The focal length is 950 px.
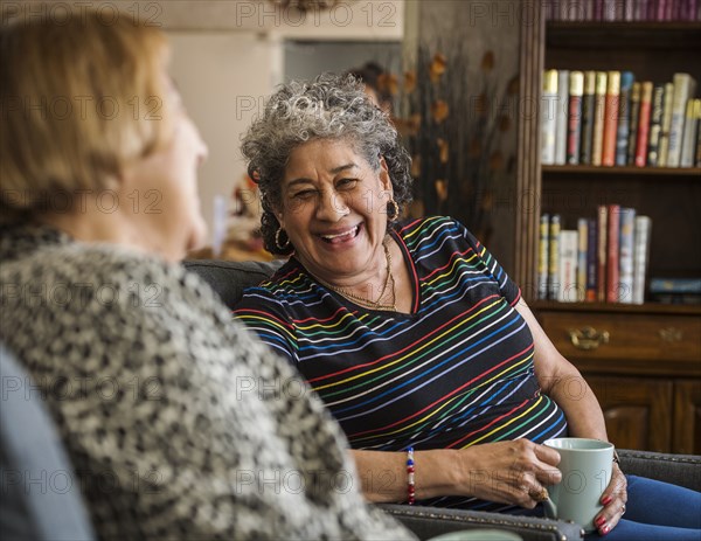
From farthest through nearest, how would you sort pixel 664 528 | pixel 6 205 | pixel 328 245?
pixel 328 245 > pixel 664 528 > pixel 6 205

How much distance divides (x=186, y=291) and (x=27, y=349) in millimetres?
145

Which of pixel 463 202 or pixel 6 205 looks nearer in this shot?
pixel 6 205

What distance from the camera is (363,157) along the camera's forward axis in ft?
5.92

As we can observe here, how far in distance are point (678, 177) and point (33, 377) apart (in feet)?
8.80

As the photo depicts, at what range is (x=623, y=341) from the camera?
2801 millimetres

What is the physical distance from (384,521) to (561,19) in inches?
85.8

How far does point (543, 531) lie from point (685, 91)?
2.03 meters

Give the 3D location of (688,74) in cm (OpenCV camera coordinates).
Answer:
(110, -64, 310)

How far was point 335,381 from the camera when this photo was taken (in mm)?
1600

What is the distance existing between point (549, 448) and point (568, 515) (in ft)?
0.34

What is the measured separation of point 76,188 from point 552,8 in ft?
7.43

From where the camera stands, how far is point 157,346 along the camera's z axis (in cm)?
80

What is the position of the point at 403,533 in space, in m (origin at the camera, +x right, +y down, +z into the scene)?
(0.06, 0.28, 1.03)

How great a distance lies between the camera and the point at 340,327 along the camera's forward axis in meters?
1.68

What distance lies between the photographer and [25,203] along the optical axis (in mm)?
876

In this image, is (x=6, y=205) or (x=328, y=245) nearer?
(x=6, y=205)

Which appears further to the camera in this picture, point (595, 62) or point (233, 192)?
point (233, 192)

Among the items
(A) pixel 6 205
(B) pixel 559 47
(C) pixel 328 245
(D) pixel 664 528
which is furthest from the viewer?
(B) pixel 559 47

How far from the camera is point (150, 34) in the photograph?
36.0 inches

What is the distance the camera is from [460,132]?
3.30 metres

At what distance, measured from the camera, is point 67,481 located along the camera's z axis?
0.76m

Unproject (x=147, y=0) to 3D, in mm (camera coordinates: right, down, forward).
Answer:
(-1056, -1405, 4953)
